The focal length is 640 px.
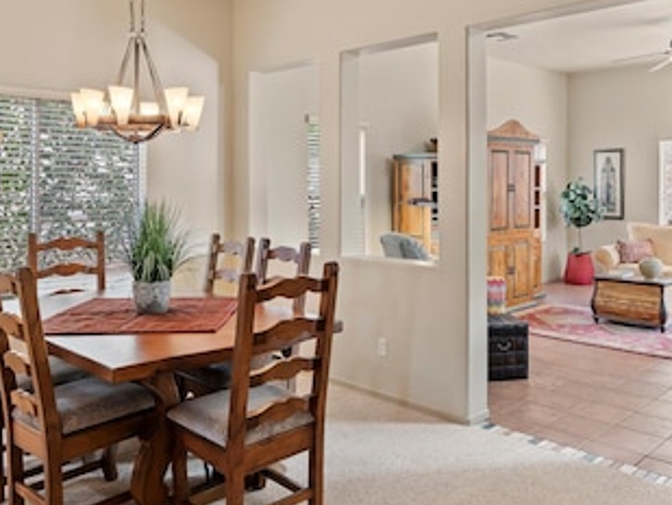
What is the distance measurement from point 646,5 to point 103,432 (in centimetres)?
535

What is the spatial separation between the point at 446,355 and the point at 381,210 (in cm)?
299

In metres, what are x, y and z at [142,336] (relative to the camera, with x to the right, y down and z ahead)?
(-0.80, 0.34, 2.85)

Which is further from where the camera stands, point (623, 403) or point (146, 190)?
point (146, 190)

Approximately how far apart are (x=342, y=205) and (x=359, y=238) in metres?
0.35

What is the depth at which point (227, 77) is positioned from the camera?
543 cm

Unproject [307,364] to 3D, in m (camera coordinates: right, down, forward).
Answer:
(-0.10, 0.44, 2.64)

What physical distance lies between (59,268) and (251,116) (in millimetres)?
2057

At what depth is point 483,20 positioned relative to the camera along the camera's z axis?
354 centimetres

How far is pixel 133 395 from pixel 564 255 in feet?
25.2

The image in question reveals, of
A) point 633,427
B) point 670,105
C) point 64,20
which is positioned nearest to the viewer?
point 633,427

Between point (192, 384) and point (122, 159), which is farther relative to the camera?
point (122, 159)

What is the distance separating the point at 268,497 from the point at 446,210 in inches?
72.9

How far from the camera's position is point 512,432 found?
12.4 feet

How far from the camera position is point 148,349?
2.63m

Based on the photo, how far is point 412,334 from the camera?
13.7ft

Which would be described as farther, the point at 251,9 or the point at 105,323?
the point at 251,9

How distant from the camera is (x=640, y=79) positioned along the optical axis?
8379 mm

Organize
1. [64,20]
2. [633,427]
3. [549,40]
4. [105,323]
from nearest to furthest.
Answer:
[105,323] < [633,427] < [64,20] < [549,40]

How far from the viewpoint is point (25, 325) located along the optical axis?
98.9 inches

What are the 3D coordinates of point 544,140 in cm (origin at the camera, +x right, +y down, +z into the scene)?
(300, -161, 881)

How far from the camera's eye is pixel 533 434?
373 cm

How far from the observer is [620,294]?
6313 mm
